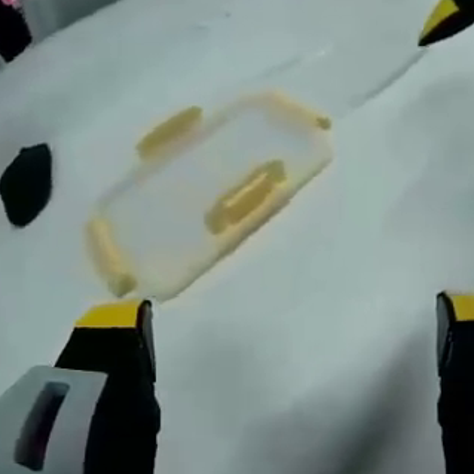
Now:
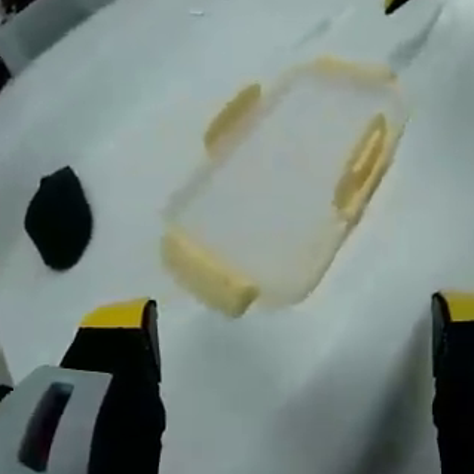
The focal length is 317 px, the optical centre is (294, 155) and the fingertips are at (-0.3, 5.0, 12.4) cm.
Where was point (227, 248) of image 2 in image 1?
[131, 243]
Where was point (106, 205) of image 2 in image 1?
[65, 182]
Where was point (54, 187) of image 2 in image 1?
[28, 159]
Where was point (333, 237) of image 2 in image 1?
[207, 256]
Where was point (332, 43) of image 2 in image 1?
[293, 79]
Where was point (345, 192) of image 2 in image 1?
[218, 221]
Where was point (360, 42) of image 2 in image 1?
[321, 82]
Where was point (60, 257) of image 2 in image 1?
[19, 217]
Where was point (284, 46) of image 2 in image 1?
[252, 74]
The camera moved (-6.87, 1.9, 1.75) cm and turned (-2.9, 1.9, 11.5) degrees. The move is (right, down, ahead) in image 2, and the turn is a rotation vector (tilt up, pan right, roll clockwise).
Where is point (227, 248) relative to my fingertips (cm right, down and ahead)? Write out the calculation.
Match in image 1: (131, 243)
Lens distortion: too large to triangulate
Depth by eye ~ 18.1 cm
Right of the camera ~ -4.0 cm
Down from the camera ~ 5.6 cm
From the fingertips = (right, down, depth) - fingertips = (-4.0, 5.6, 18.1) - (-0.3, 5.0, 12.4) = (-3.7, 0.6, 5.7) cm
Between the fingers? no
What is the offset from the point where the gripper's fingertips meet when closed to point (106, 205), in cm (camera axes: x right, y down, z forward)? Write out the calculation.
Match in image 1: (65, 182)
Lens distortion: too large to triangulate
Depth by eye ~ 22.6 cm
Right of the camera ~ -15.6 cm
Down from the camera ~ 4.1 cm
From the fingertips = (right, down, depth) - fingertips = (-15.6, 4.1, 22.6) - (-0.3, 5.0, 12.4) = (-15.3, -0.9, 10.2) cm
Between the fingers? no
